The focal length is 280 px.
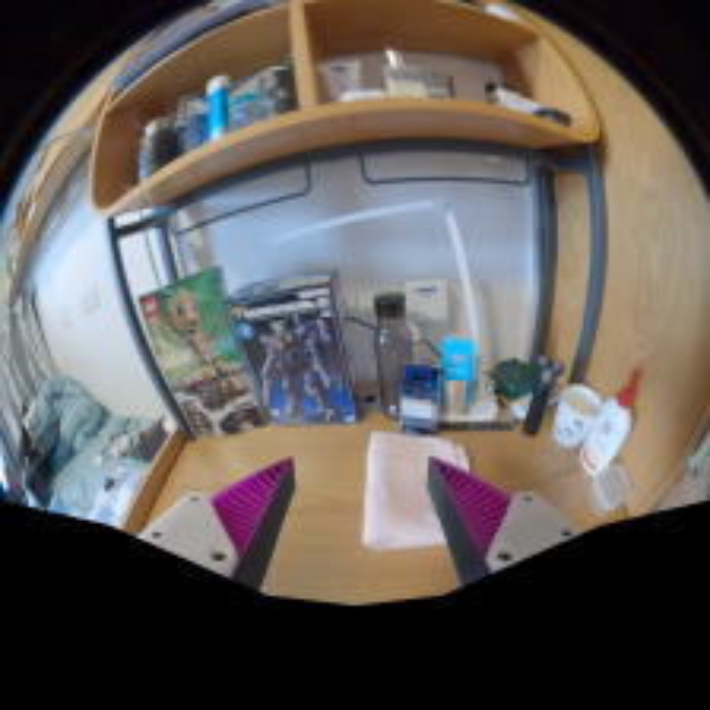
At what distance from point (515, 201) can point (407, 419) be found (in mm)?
528

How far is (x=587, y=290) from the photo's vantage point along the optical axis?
358 mm

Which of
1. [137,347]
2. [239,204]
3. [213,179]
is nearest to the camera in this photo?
[213,179]

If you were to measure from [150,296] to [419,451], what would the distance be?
1.946ft

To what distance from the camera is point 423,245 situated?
21.52 inches

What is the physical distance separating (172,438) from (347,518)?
0.462 metres

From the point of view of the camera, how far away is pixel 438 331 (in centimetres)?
63.6

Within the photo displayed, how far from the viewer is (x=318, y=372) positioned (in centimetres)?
50.6

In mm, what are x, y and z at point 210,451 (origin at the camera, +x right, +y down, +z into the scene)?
(-331, 223, 545)

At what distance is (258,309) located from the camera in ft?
1.441

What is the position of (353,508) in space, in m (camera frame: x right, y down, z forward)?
(-0.003, 0.250, 0.399)

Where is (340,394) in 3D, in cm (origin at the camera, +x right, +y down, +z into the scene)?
(-2.9, 7.8, 53.3)

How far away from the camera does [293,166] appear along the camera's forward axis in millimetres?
366

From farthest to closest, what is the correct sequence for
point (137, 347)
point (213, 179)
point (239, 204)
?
point (239, 204) > point (137, 347) > point (213, 179)

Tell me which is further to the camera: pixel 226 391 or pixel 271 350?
pixel 226 391

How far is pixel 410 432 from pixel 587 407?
0.364 meters

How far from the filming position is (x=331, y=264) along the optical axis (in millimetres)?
581

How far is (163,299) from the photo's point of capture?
44.4 cm

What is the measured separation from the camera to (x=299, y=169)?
479 mm

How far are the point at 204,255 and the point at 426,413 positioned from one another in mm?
619

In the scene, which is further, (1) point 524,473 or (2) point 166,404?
(2) point 166,404

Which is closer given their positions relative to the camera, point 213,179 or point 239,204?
point 213,179

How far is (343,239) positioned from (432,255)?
192 mm
